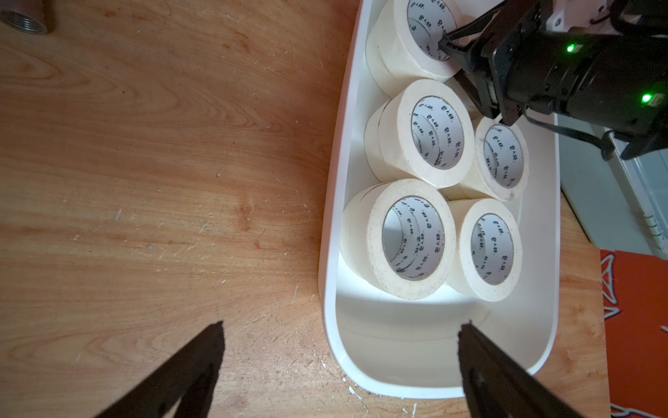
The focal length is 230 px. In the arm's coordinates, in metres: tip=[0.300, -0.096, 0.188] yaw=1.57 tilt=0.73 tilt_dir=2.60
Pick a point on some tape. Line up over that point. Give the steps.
Tape: at (397, 237)
Spot straight below the gripper: (270, 275)
Error right in the picture ≈ 0.162 m
Error up in the picture ≈ 0.037 m
Picture right, in the arm's axes = (cos(yaw), sin(yaw)) = (cos(1.57), sin(1.57)) = (0.001, 1.000)
Picture up, in the arm's axes = (-sin(yaw), cos(yaw)) = (-1.000, 0.001)
Move = error right × picture right + error up × picture up = 0.162 × (0.001, 1.000) + 0.037 × (-1.000, 0.001) = (-0.037, 0.162) m
Target = tip + move = (0.300, -0.096) + (-0.037, 0.162) = (0.263, 0.066) m
Length of the move = √((-0.037)² + 0.162²) = 0.166 m
Lined up already (within 0.02 m)? 0.166 ≥ 0.02, so no
